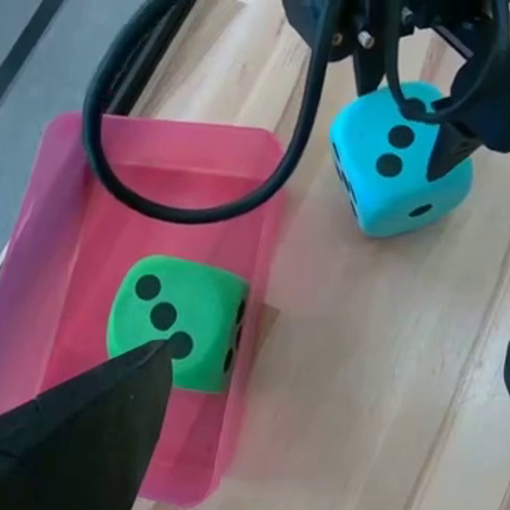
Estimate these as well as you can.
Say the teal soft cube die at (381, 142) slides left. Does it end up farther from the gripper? No
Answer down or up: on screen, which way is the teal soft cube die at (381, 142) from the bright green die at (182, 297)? Up
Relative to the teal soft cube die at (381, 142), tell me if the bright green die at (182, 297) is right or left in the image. Left
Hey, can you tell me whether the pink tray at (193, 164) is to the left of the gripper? Yes
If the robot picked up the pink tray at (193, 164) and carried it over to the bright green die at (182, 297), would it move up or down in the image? Down
